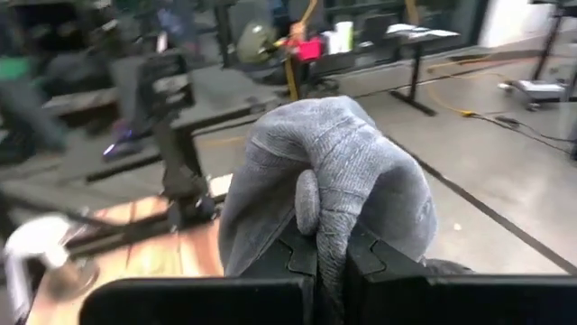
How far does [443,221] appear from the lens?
1.863 metres

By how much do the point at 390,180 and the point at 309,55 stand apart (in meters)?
2.418

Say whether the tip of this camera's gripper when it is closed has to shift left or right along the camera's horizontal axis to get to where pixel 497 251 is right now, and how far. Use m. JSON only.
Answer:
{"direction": "right", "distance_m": 1.155}

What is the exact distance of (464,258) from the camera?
1625 mm

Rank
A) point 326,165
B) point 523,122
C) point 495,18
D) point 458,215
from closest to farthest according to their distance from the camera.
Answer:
point 326,165 → point 458,215 → point 523,122 → point 495,18

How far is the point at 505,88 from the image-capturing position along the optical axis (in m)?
3.441

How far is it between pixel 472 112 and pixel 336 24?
69.94 inches

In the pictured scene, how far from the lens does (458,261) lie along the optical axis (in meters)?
1.612

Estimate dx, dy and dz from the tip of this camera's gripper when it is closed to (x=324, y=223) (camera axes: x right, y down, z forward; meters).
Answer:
(-0.002, -0.002, -0.032)

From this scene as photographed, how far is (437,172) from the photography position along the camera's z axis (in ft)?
7.466

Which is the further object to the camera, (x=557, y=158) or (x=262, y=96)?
(x=557, y=158)

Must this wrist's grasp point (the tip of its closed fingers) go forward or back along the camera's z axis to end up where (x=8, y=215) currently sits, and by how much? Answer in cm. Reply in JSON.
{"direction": "forward", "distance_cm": 48.9}

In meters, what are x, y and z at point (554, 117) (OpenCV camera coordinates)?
(2.548, -0.438, 2.818)

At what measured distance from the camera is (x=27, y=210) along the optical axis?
0.613 m

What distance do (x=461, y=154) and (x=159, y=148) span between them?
2.490 m

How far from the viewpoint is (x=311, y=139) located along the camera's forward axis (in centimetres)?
9.2

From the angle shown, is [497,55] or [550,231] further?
[497,55]

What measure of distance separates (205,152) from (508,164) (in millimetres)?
2626

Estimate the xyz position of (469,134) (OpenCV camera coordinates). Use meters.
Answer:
(1.647, -0.267, 2.713)

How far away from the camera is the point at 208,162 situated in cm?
266.5

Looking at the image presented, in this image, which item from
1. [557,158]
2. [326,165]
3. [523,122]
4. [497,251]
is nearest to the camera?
[326,165]

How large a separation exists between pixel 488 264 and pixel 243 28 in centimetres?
317.0

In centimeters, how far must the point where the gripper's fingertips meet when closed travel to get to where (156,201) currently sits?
89.2

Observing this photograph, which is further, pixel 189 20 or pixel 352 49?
pixel 352 49

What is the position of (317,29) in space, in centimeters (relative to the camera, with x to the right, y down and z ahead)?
(19.8, -110.2, 240.0)

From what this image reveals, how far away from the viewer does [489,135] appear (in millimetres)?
2658

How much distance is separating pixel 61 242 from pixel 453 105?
3.532 m
